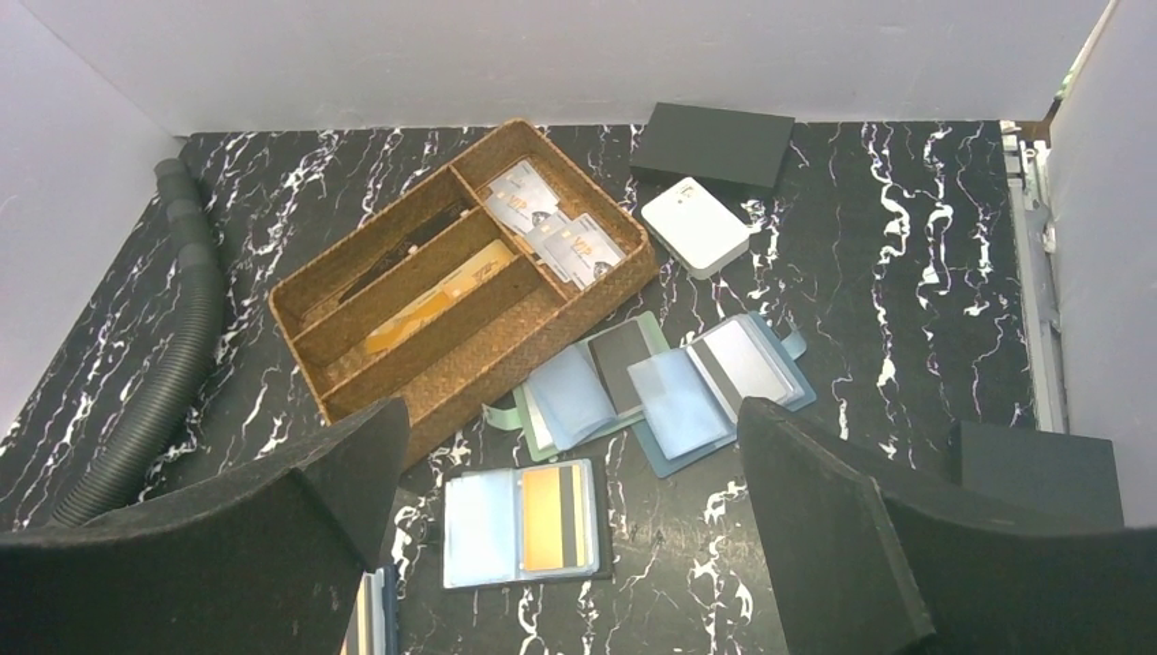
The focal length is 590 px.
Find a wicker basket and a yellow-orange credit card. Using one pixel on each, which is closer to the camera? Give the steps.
Wicker basket: pixel (460, 362), depth ~ 62.1 cm
Yellow-orange credit card: pixel (555, 508), depth ~ 51.9 cm
Depths: 51.9 < 62.1
Closer: yellow-orange credit card
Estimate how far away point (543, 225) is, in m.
0.67
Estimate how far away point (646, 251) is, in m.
0.57
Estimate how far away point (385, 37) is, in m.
0.69
